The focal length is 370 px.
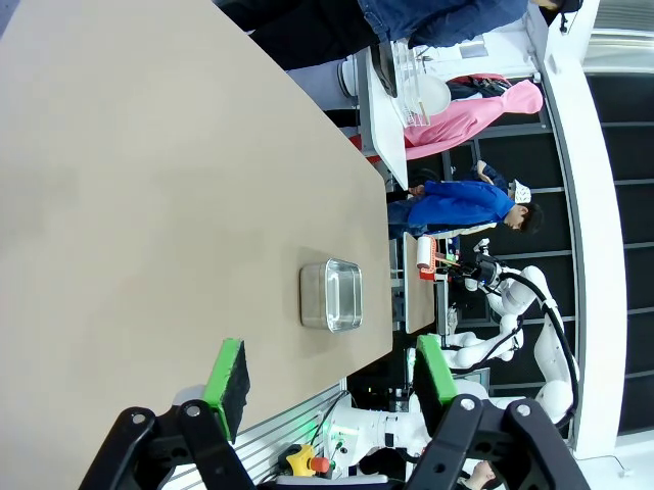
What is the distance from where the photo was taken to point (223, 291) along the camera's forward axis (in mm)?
446

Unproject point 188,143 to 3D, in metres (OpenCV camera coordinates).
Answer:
(-0.162, -0.126, 0.402)

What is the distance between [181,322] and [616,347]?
4.830 m

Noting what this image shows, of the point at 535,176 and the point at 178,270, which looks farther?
the point at 535,176

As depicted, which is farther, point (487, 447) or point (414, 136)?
point (414, 136)

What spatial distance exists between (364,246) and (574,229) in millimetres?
4248

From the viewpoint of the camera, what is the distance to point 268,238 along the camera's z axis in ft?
1.811

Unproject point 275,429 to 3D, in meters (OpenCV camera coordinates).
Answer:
(-0.117, 0.409, 0.777)

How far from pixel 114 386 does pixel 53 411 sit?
2.73 inches

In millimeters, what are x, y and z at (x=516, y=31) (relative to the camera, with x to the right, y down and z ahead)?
(2891, -3347, 4423)

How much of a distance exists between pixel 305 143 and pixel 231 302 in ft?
1.221

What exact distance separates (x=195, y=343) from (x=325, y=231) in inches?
16.56

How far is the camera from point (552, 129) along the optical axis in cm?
426.5

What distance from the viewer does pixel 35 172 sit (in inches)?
8.89

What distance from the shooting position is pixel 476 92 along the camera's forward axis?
2.024 metres

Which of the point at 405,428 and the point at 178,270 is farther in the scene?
the point at 405,428

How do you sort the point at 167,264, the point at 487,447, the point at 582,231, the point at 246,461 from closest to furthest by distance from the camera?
the point at 487,447 < the point at 167,264 < the point at 246,461 < the point at 582,231

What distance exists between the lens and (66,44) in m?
0.239

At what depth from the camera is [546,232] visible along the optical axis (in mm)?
4245

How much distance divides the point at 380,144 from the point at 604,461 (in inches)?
181.08

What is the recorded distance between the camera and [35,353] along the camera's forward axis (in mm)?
215

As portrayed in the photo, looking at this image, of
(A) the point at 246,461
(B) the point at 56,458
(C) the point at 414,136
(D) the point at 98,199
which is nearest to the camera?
(B) the point at 56,458

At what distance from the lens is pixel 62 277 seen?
0.248m
